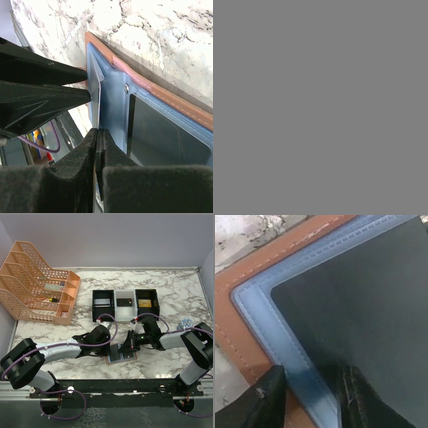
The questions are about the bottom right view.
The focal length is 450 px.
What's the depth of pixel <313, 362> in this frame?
Approx. 15.6 cm.
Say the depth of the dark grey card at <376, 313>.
Approx. 15.6 cm.
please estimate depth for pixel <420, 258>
Approx. 15.4 cm.
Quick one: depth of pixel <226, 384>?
Approx. 15.2 cm.
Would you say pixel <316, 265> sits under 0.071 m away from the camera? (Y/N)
N.
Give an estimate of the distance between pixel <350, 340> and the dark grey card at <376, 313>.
Approx. 1.3 cm.
